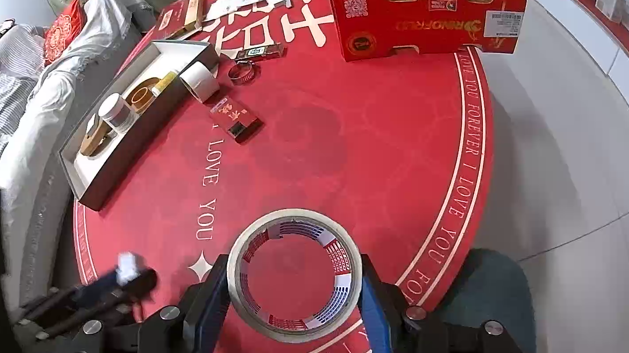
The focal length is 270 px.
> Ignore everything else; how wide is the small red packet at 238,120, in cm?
3.3cm
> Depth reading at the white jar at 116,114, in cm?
28.4cm
